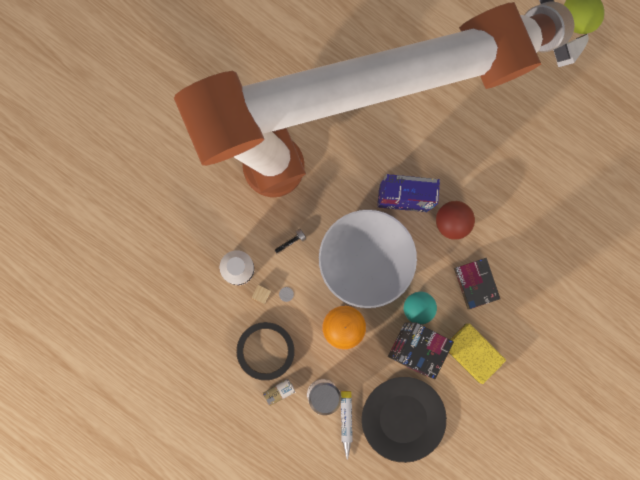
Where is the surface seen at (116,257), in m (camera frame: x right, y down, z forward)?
(-0.350, 0.030, 2.208)

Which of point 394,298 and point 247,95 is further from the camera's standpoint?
point 394,298

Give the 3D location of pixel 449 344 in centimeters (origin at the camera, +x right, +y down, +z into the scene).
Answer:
(20.4, 16.4, 202.0)

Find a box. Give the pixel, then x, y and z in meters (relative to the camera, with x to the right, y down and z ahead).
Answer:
[408,193], at (0.142, -0.075, 2.063)

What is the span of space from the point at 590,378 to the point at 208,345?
66.1 centimetres

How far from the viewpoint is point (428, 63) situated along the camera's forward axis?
5.311 feet

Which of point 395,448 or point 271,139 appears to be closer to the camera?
point 271,139

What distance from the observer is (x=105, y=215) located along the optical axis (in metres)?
2.212

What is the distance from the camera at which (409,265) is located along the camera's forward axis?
2.184m

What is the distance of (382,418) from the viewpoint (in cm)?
219.9

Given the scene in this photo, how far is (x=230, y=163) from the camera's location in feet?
7.296

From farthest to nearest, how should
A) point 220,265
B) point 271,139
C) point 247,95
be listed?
point 220,265 > point 271,139 > point 247,95

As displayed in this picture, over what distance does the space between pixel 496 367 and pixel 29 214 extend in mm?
840

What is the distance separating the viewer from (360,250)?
7.273 ft

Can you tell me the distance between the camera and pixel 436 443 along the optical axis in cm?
218.7

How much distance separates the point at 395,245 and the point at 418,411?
11.31 inches

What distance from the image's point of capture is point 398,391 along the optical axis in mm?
2199

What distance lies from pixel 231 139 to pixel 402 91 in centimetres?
25.1

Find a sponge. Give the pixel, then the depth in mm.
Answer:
[475, 353], 2178 mm
